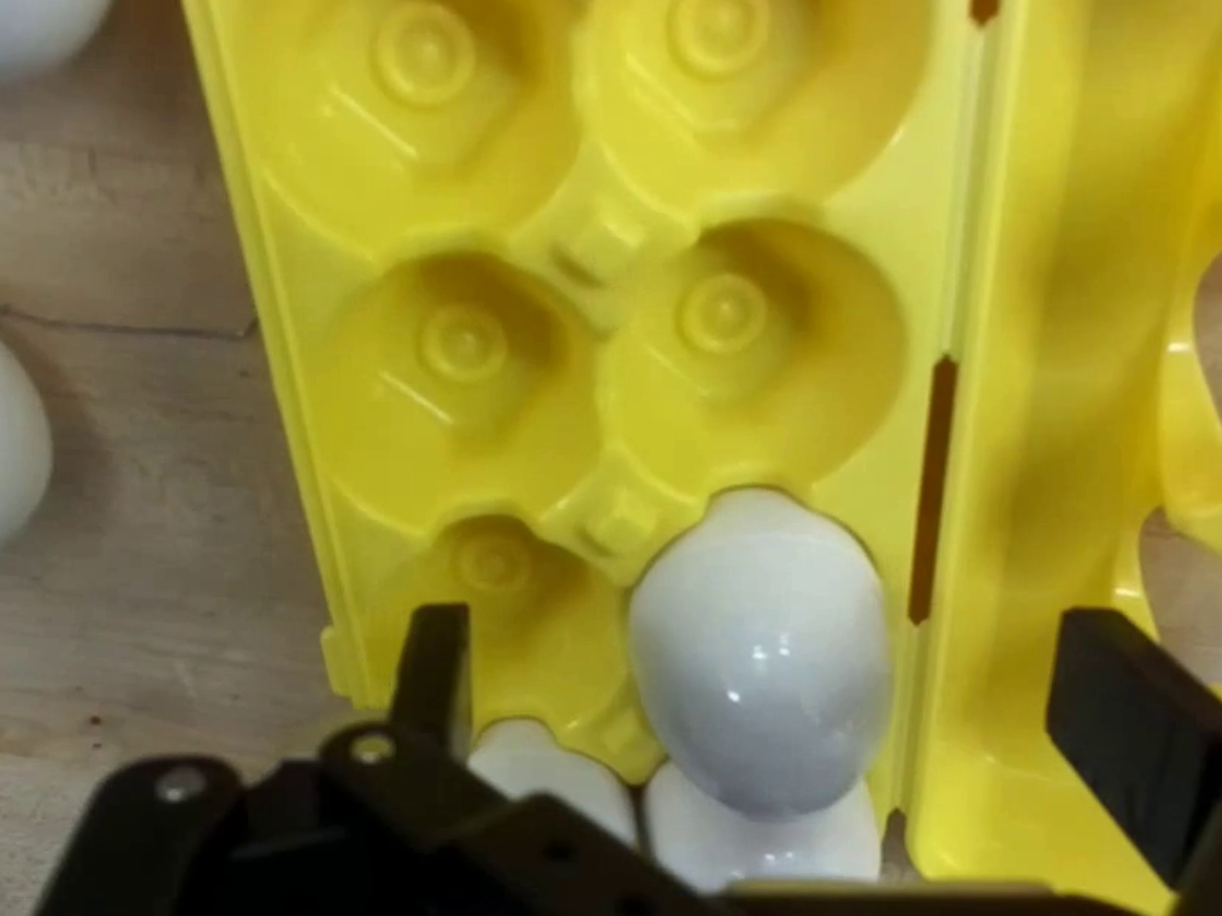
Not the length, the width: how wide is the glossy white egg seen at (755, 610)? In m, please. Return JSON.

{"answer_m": 0.042}

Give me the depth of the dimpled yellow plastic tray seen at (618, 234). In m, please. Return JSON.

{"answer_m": 0.153}

